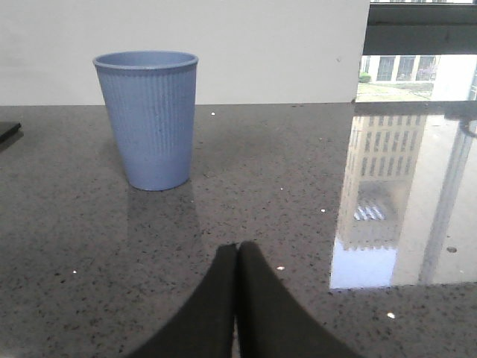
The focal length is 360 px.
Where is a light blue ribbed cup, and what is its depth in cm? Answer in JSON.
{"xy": [147, 86], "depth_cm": 26.3}
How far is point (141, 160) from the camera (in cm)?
29.9
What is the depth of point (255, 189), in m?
0.324
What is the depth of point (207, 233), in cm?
26.3
